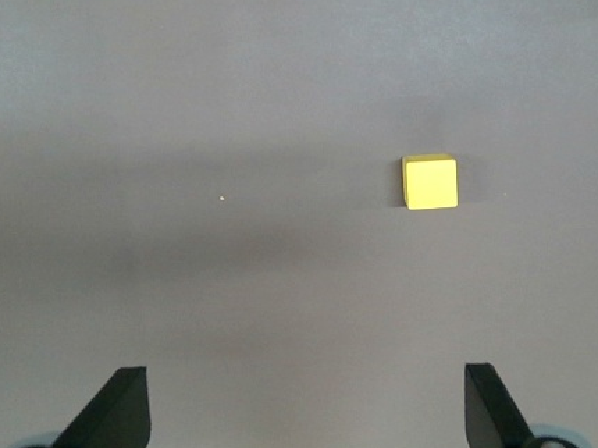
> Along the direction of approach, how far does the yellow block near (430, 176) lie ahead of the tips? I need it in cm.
The yellow block near (430, 176) is 38.3 centimeters ahead.
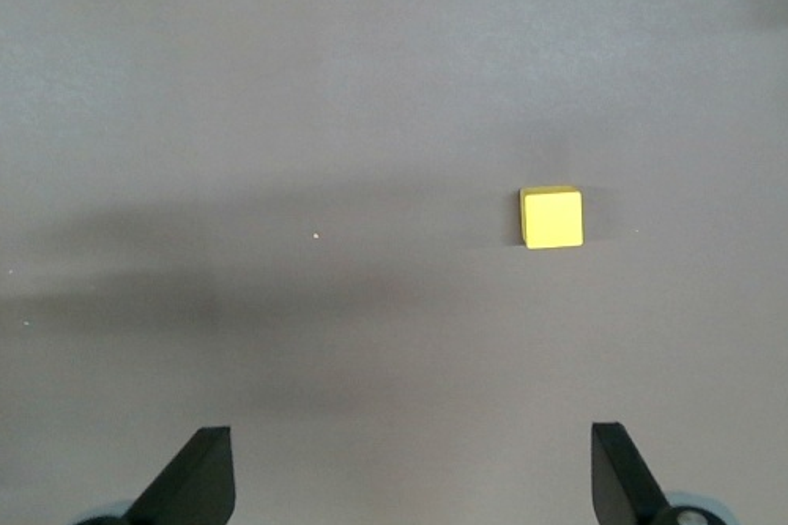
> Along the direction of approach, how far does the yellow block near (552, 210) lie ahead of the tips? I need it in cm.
The yellow block near (552, 210) is 38.3 centimeters ahead.
